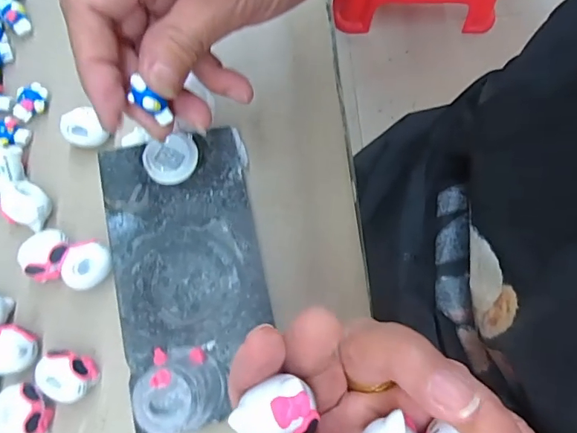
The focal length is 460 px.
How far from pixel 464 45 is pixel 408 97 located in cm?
22.4

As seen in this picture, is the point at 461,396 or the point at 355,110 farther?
the point at 355,110

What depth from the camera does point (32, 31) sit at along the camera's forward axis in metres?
0.294

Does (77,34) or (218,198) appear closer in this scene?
(77,34)

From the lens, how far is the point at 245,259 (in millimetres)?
235

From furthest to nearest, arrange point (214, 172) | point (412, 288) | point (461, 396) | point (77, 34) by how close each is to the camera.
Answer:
point (412, 288), point (214, 172), point (77, 34), point (461, 396)

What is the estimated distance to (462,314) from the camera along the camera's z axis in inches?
9.92

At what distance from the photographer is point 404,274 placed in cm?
28.5

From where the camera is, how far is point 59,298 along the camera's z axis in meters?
0.250

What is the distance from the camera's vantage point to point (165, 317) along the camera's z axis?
0.227 m

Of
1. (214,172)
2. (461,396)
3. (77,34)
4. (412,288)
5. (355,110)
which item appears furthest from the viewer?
(355,110)

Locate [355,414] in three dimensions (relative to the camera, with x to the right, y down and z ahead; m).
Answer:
(0.024, 0.070, 0.164)

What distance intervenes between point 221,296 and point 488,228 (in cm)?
13.1

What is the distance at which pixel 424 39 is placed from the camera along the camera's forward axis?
112.9 cm

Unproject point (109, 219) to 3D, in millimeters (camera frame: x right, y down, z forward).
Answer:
(-93, 1, 239)

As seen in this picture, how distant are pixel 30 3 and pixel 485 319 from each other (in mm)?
331

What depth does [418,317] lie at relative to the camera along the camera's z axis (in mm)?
271

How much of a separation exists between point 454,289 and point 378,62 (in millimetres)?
939

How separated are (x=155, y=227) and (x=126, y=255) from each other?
20 mm

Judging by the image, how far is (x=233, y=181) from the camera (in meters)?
0.245

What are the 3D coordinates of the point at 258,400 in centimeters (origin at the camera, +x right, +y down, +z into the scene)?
(-0.9, 5.7, 14.2)

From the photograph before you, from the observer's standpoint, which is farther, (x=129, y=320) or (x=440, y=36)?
(x=440, y=36)

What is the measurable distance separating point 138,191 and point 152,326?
0.070m
